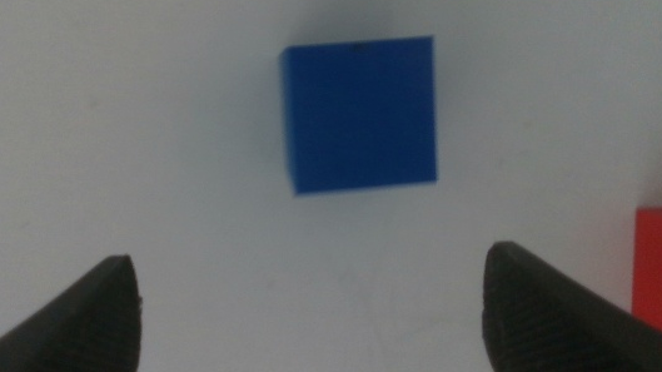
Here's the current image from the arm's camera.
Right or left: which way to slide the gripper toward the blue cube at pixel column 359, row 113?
right
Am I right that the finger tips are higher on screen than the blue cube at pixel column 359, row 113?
no
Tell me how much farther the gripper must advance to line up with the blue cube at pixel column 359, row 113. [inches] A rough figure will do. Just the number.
3
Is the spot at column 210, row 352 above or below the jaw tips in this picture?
below
